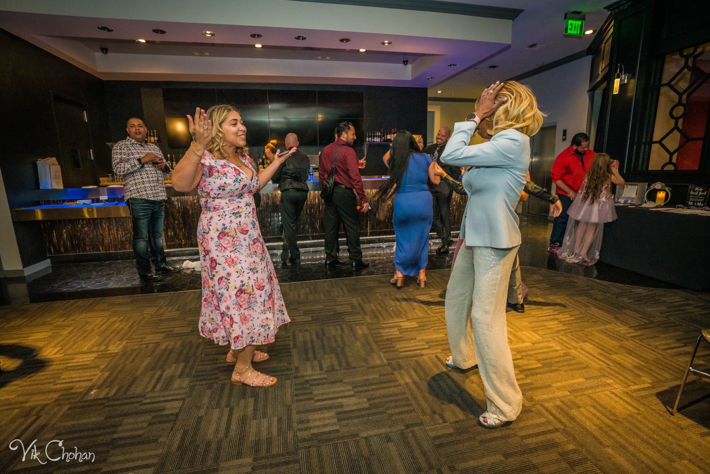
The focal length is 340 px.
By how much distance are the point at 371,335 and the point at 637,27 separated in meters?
5.42

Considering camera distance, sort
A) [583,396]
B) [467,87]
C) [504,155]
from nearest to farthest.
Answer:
1. [504,155]
2. [583,396]
3. [467,87]

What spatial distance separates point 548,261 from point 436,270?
5.34 feet

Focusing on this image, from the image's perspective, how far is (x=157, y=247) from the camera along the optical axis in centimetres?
423

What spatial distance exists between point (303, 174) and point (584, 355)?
3.42 meters

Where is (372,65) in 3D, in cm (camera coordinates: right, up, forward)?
(38, 379, 751)

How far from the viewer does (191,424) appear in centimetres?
176

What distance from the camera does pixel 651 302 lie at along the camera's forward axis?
318cm

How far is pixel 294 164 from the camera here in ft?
14.1

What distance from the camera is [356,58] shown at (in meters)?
7.25

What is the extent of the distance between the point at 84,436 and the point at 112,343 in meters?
1.03

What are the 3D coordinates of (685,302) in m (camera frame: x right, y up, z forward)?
(3.06, -0.60, 3.15)

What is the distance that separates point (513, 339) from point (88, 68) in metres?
7.85

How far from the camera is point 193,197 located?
478cm

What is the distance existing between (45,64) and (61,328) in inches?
173

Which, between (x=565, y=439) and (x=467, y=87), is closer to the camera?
(x=565, y=439)

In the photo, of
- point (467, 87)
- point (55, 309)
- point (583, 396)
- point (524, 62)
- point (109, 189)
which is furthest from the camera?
point (467, 87)

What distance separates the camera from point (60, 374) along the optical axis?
2.22 meters

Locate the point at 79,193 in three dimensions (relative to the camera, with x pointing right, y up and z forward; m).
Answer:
(-3.84, 0.61, 4.76)

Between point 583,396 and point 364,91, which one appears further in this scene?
point 364,91

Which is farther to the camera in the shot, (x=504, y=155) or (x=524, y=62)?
(x=524, y=62)

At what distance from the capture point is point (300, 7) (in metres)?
4.60

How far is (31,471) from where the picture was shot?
1511 millimetres
